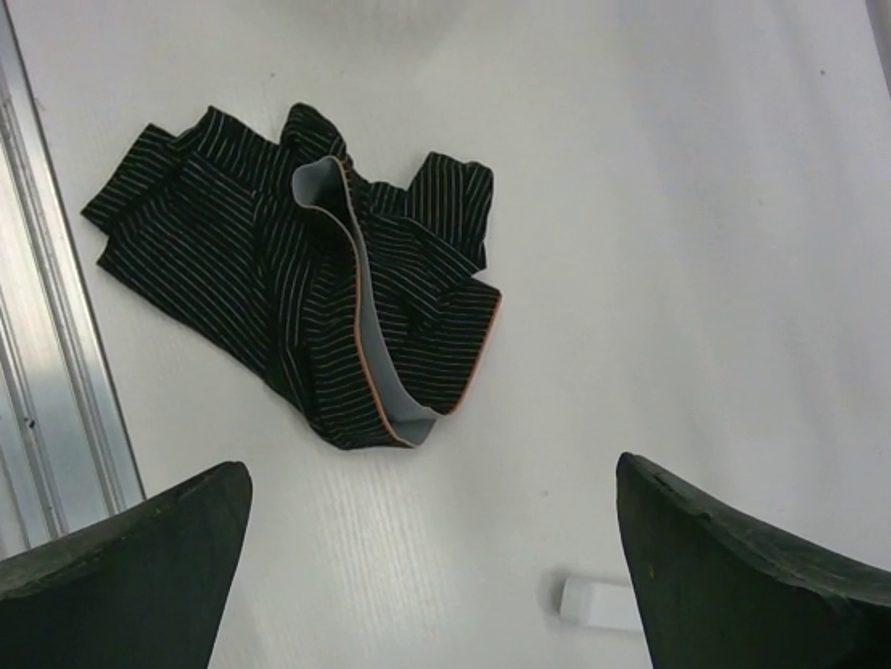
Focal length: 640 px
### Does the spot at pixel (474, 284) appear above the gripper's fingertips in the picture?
yes

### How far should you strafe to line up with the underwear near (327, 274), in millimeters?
left by 66 millimeters

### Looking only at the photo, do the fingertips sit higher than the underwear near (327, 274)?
no

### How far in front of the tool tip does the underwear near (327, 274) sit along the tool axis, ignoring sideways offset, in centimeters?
about 20.2 centimeters

